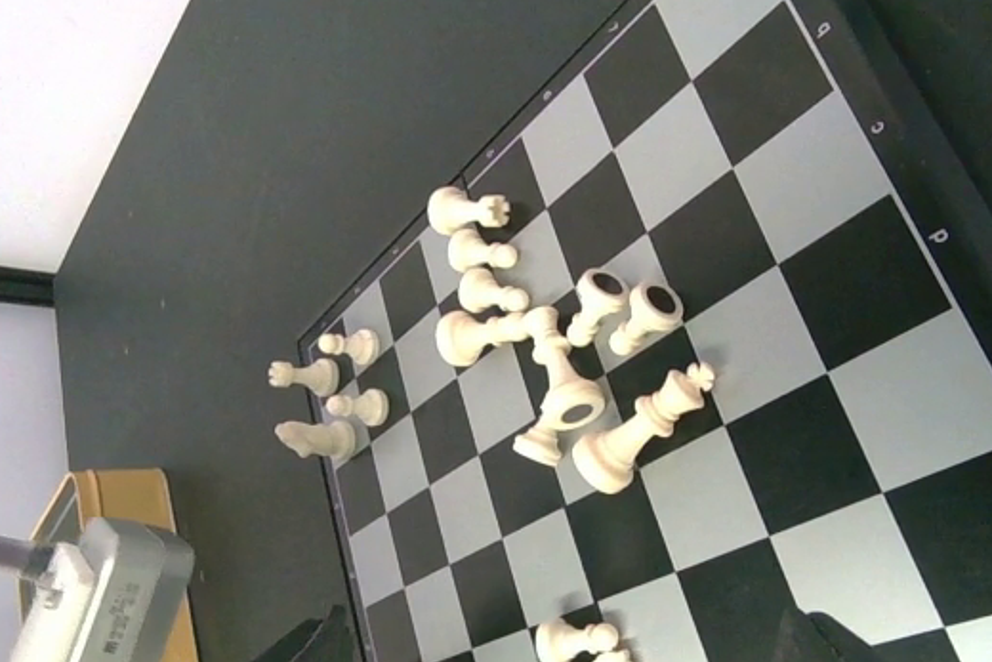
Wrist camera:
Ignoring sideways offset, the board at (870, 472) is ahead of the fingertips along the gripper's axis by 7.9 centimetres.
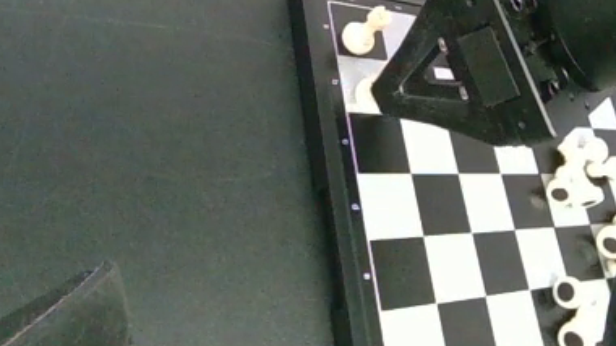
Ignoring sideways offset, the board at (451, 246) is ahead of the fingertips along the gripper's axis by 17.9 centimetres.
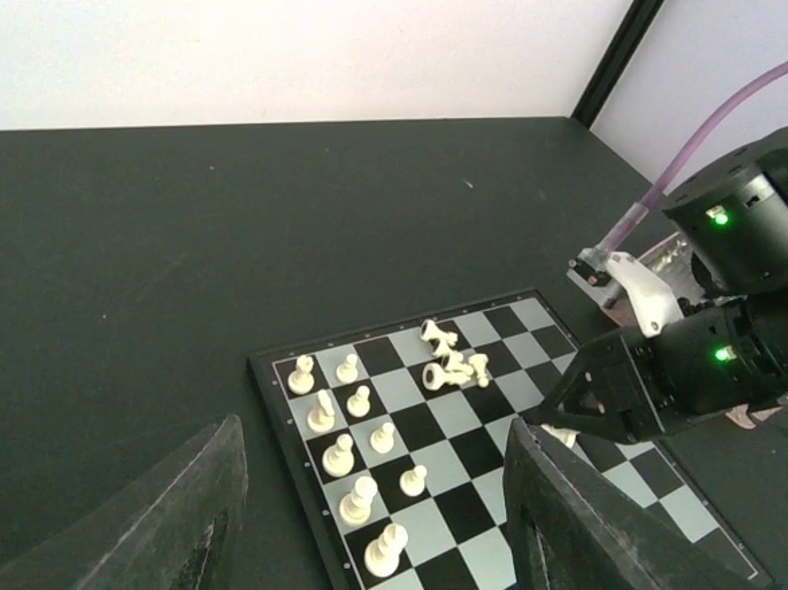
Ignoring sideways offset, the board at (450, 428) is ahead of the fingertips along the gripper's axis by 21.7 centimetres.
